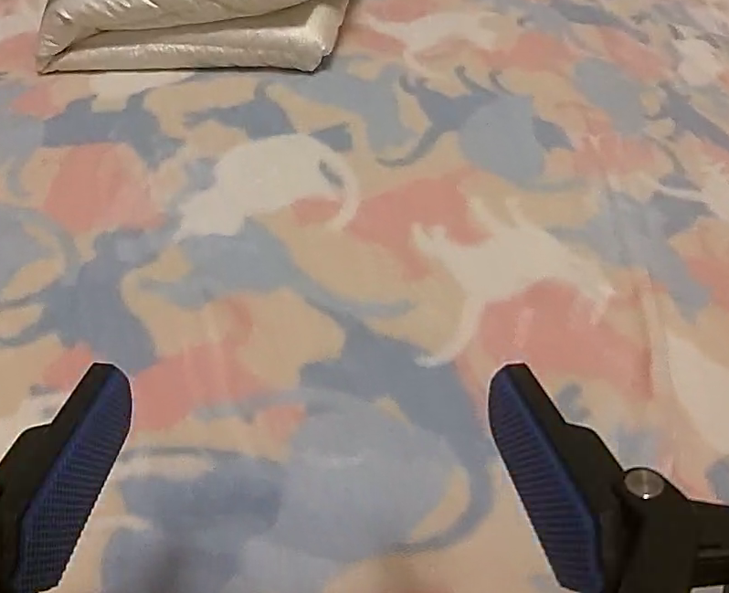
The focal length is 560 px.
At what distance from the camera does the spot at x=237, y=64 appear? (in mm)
Roughly 460 millimetres from the viewpoint.

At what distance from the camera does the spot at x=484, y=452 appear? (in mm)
Roughly 302 millimetres from the viewpoint.

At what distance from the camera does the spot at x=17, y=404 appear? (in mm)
Roughly 287 millimetres from the viewpoint.

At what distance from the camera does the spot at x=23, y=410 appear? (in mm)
Roughly 285 millimetres from the viewpoint.

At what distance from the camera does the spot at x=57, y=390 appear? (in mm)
Roughly 295 millimetres from the viewpoint.

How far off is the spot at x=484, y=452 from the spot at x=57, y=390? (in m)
Roughly 0.246 metres in a straight line.

